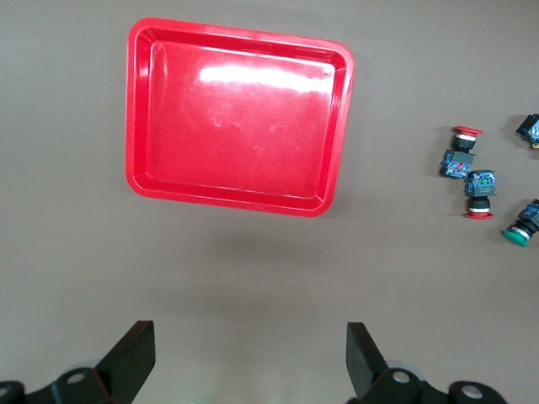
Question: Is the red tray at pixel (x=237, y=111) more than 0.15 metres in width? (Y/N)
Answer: Y

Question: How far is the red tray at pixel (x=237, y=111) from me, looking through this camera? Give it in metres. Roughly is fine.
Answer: 0.52

